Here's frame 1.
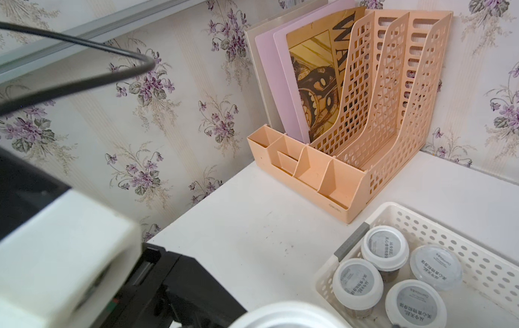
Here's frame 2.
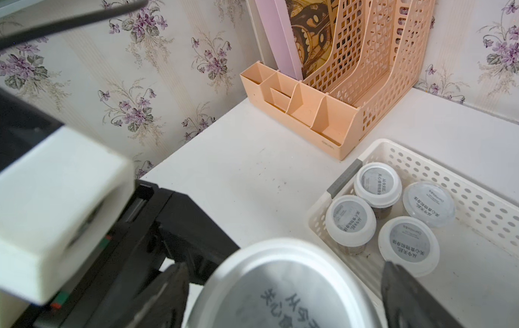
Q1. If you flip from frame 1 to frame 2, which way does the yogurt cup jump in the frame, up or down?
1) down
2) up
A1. 2)

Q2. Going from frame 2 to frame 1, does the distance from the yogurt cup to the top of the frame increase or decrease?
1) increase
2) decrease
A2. 1)

